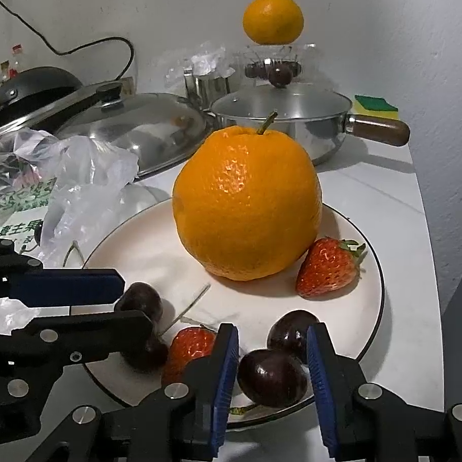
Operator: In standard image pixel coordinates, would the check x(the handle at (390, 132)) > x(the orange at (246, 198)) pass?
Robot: yes
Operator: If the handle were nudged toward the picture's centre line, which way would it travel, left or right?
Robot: left
